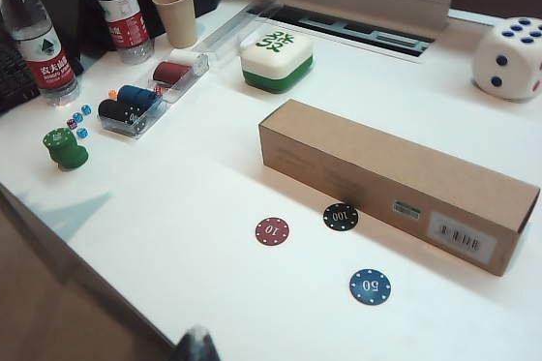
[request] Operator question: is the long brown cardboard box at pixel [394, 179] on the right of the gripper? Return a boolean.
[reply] true
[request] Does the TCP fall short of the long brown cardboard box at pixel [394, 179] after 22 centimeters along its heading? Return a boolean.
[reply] true
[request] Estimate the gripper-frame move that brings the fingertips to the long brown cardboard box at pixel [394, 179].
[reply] right by 15.9 centimeters; down by 16.2 centimeters; forward by 30.9 centimeters
